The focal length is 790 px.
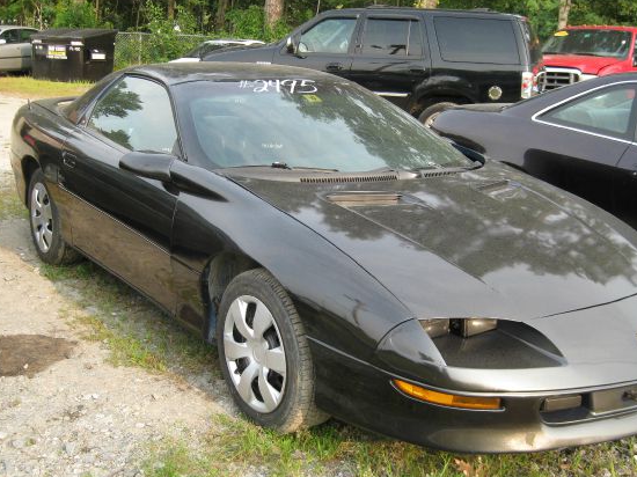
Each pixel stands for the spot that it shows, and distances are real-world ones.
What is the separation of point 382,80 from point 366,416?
7684 millimetres

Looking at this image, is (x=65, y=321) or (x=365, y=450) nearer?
(x=365, y=450)

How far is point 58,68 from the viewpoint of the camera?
19.6 m

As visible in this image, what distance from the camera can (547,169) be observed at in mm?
5289

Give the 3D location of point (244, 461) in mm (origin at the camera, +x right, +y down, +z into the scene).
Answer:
(-277, 840, 2971)

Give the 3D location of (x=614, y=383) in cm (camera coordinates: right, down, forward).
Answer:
(99, 49, 262)

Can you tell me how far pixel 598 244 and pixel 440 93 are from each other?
6.87m

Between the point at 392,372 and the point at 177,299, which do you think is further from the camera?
the point at 177,299

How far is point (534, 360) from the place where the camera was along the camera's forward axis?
260 centimetres

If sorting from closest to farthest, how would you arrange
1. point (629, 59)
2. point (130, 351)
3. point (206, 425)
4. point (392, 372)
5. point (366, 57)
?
point (392, 372) → point (206, 425) → point (130, 351) → point (366, 57) → point (629, 59)

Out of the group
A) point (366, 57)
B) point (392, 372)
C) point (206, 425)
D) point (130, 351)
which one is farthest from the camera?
point (366, 57)

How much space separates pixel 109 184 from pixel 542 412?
2.52 metres

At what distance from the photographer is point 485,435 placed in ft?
8.51

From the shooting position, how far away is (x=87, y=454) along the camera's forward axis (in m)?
3.01

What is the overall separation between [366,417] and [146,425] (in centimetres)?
102

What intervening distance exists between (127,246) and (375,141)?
4.51ft

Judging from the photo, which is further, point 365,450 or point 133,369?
point 133,369

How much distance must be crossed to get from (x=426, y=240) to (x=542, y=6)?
45137mm

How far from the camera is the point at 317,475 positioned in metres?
2.89

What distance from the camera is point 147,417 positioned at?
3.30 meters

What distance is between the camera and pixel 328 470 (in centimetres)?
292

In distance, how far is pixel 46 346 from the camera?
3996 mm

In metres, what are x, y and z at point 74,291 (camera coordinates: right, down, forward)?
(-1.47, 0.32, 4.80)
